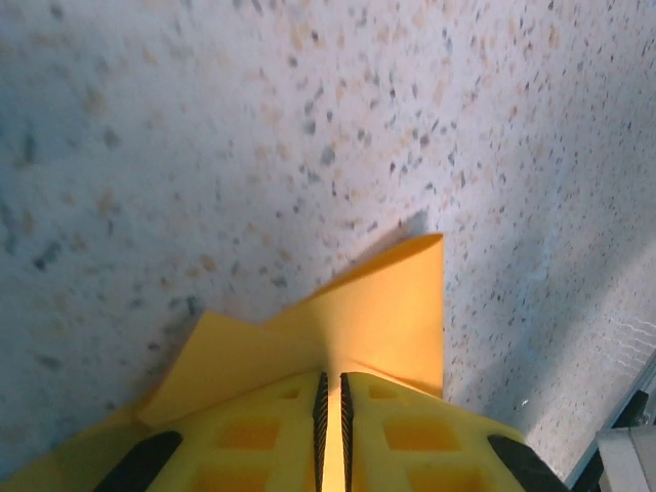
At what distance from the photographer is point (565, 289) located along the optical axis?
190 millimetres

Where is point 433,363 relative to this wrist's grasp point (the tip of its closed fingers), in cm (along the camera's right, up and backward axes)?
(3.1, -0.2, -2.9)

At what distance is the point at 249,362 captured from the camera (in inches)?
3.00

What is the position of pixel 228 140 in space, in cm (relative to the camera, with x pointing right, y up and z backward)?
(-1.6, 1.7, -6.4)

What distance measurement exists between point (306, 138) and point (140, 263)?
0.036 meters

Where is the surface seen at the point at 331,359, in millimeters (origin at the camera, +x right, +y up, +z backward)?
(1, -26, -92)

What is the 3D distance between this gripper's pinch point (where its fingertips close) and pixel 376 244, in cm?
3.6

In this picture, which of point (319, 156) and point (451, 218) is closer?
point (319, 156)

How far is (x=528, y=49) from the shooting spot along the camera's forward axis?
0.111m

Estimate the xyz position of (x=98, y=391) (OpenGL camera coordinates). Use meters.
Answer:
(-0.036, -0.023, -0.062)

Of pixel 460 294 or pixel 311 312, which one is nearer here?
pixel 311 312

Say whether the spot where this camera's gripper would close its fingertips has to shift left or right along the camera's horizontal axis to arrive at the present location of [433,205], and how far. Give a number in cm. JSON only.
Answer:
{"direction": "right", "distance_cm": 2.6}

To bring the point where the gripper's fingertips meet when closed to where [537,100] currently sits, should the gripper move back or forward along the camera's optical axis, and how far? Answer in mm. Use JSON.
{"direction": "forward", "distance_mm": 29}

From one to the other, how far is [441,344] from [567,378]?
170 millimetres

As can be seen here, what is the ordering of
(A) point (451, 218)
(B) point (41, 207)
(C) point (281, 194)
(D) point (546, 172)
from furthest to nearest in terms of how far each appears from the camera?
(D) point (546, 172) > (A) point (451, 218) > (C) point (281, 194) > (B) point (41, 207)

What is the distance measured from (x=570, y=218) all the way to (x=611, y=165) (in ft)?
0.134

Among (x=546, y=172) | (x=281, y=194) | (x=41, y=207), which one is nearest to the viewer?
(x=41, y=207)

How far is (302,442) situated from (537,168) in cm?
12.0

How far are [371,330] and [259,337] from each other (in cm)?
3.1

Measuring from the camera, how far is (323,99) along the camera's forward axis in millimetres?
73

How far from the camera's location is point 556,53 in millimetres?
122

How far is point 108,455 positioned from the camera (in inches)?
2.53

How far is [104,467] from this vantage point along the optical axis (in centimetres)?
6.4

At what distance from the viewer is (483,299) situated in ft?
0.449

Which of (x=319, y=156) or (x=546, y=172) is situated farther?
(x=546, y=172)

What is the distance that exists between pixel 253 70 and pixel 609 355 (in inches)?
13.51

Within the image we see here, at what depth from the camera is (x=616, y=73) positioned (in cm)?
15.6
